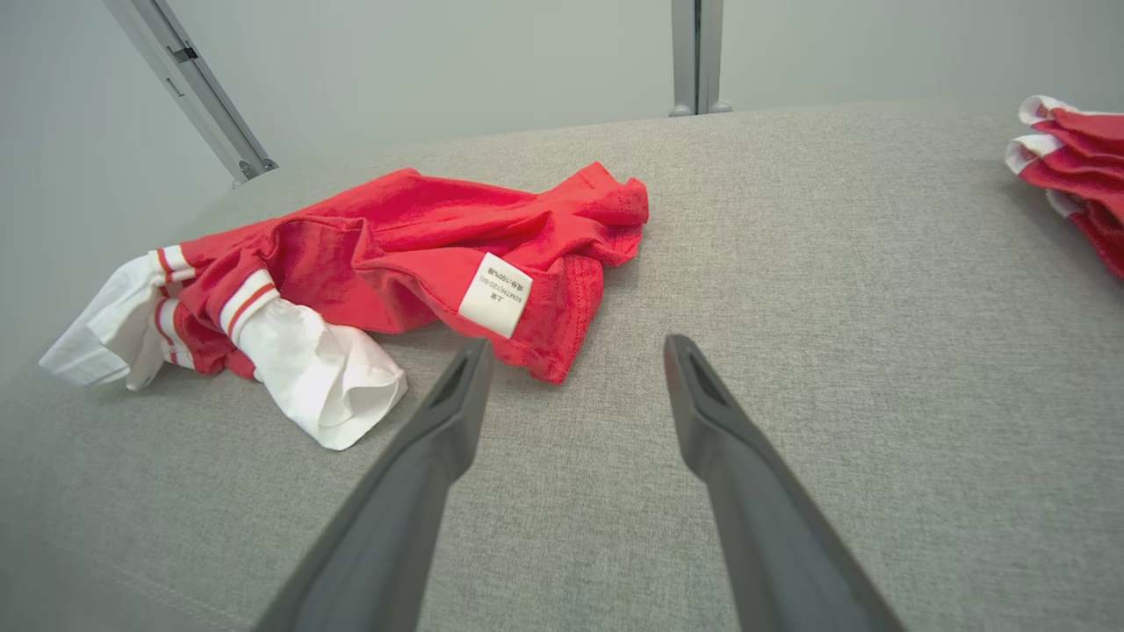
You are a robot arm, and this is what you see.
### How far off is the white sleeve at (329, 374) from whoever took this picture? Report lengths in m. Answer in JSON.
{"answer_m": 0.237}

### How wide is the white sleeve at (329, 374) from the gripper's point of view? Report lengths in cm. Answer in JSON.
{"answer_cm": 5.8}

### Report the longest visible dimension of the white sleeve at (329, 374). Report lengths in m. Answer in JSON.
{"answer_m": 0.090}

